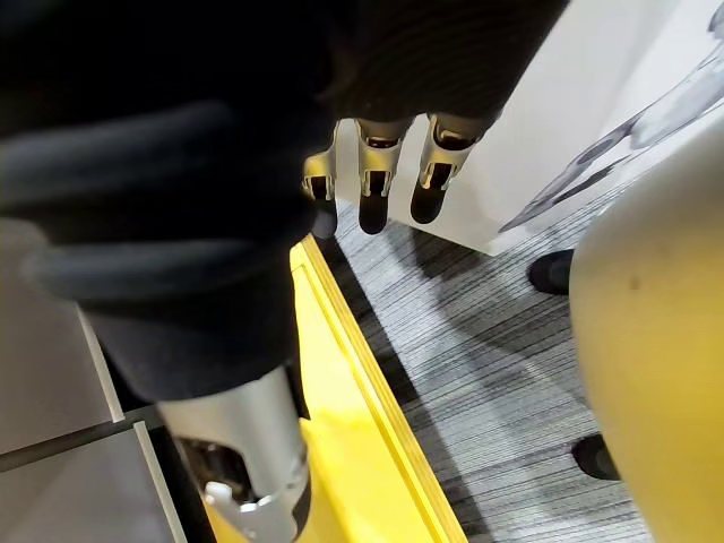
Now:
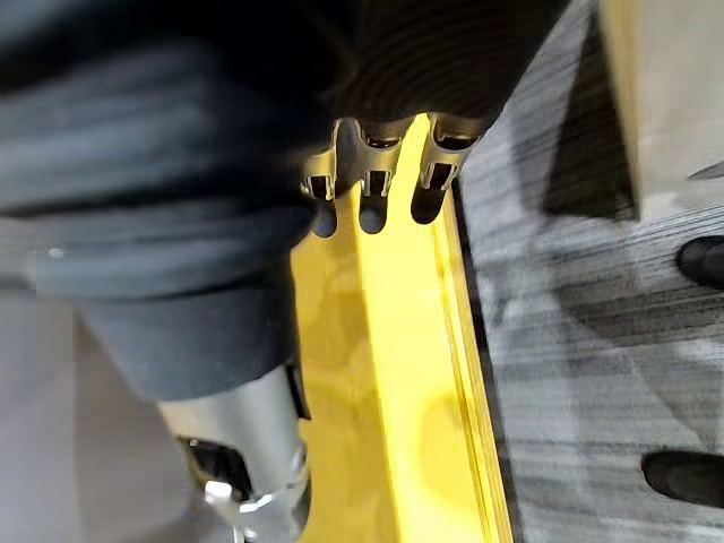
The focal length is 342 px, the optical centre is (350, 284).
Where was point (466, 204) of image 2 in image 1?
[357, 272]
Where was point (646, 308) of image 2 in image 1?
[524, 323]
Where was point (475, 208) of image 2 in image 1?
[365, 274]
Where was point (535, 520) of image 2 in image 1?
out of view
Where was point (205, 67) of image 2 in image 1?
on the gripper
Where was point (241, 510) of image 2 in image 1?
on the gripper
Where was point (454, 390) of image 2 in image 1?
[389, 460]
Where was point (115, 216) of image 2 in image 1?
on the gripper
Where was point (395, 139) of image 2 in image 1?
on the gripper
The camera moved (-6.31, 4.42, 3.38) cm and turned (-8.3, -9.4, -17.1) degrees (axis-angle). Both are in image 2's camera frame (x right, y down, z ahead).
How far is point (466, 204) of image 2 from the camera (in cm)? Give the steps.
In image 1: (357, 272)
Lens distortion: small
Without the rotation = (357, 272) rotated by (8.3, 9.4, 17.1) degrees = (425, 233)
Shift in x = 425 − 466 = -41 px
Pixels from centre = 425 − 350 = 75 px
Depth = (focal length × move right − pixels from centre × move ahead) ÷ shift = (342 × (-6.31) − 75 × 3.38) ÷ (-41) = (-2158.02 − 253.5) ÷ (-41) = -2411.52 ÷ (-41) = 58.8 cm
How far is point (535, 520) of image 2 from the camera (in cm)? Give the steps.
In image 1: out of view, so can't triangulate
Estimated depth ≈ 54.6 cm
